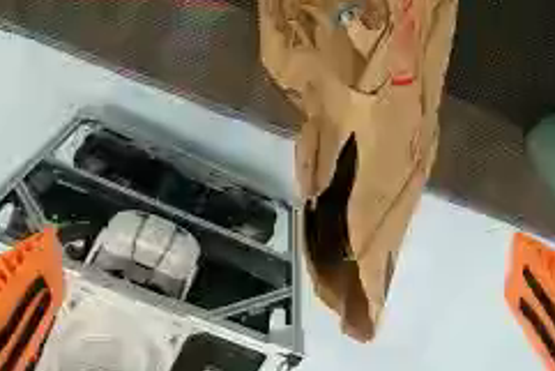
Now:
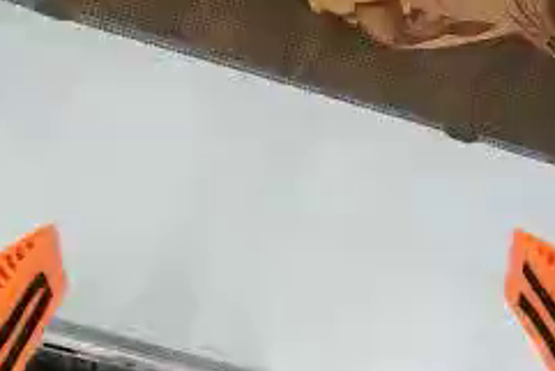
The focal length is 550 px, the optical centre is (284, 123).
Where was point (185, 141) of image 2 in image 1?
hidden
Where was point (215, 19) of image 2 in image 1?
[182, 64]
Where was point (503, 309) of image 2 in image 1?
[466, 235]
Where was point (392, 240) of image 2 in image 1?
hidden
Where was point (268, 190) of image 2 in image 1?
hidden
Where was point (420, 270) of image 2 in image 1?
hidden
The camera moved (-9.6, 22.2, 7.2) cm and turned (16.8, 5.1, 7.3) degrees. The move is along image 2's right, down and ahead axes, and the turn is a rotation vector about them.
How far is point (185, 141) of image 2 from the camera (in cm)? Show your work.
Match in image 1: hidden, so can't triangulate
Depth by eye ≈ 117.4 cm
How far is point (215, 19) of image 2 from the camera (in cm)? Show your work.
Match in image 1: (182, 64)
Lens distortion: small
With the camera's turn undone = (182, 64) rotated by (-16.8, -5.1, -7.3) degrees = (132, 244)
Disparity in y = 244 − 19 = 225 px
Pixels from centre = 244 − 123 = 121 px
Depth = (focal length × move down − pixels from centre × move ahead) / disparity = (550 × 22.2 − 121 × 7.2) / 225 = (12210 − 871.2) / 225 = 11338.8 / 225 = 50.4 cm
